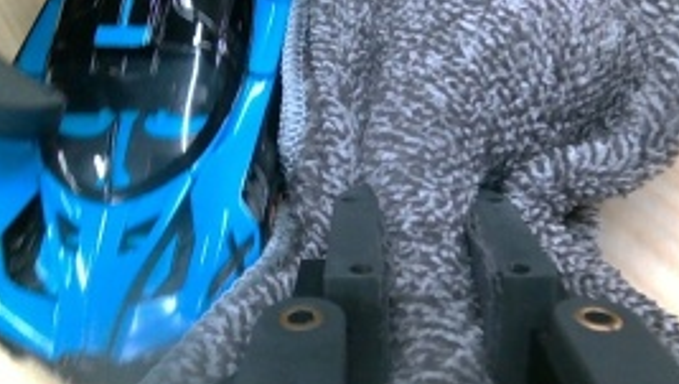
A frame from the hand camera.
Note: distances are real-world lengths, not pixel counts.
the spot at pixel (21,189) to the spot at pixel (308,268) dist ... 3 inches
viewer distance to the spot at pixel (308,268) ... 3 inches
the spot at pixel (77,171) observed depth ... 5 inches
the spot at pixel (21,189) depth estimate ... 5 inches
